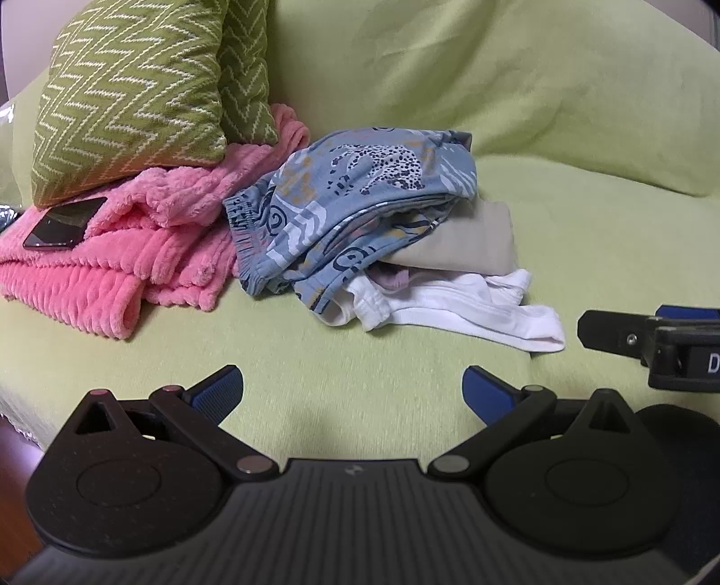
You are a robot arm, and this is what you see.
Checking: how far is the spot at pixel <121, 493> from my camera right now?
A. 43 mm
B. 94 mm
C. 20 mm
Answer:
A
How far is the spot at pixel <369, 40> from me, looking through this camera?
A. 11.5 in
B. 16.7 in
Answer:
B
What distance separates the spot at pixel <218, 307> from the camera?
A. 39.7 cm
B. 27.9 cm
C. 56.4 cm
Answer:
B
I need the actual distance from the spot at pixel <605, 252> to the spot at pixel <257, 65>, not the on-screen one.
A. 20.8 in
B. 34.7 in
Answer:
A
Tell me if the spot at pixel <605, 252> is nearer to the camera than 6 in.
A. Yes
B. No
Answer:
B
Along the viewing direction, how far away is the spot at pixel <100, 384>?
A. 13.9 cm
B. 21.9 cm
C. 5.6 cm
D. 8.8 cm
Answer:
B
